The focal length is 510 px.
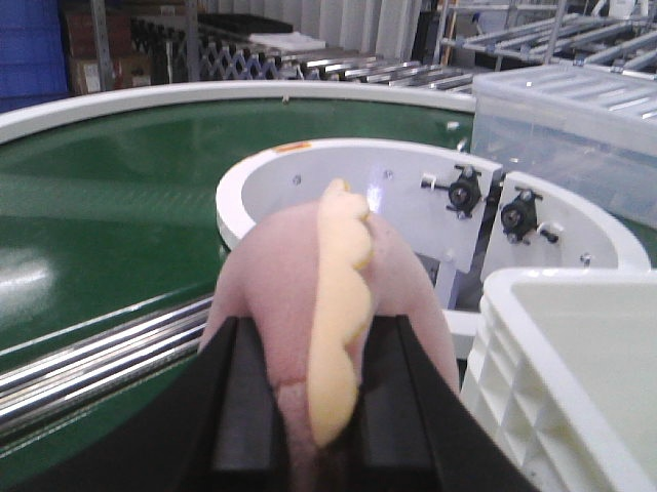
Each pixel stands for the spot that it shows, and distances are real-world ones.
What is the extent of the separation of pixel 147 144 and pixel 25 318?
0.604 m

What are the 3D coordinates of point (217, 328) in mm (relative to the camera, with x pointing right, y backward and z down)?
(-23, -119, 24)

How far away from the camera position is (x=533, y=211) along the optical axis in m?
0.915

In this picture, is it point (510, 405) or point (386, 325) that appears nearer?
point (386, 325)

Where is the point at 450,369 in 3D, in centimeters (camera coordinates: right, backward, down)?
(3.7, -14.2, 4.0)

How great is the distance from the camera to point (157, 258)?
2.254 ft

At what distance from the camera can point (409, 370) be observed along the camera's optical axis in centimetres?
9.8

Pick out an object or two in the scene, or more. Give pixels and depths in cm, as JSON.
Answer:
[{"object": "pink plush toy", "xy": [278, 267], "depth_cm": 11.4}]

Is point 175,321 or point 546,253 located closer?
point 175,321

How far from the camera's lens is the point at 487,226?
1.005 m

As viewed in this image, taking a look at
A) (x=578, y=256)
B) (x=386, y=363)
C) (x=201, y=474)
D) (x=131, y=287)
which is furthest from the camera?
(x=578, y=256)

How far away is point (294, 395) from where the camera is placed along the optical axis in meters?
0.094

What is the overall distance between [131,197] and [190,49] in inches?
65.46

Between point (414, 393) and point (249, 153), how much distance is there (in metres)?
1.024

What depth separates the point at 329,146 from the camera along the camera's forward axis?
103.7cm

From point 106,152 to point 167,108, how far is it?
1.195 ft

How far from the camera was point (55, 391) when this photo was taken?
47.3 centimetres

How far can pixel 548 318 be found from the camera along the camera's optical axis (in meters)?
0.275
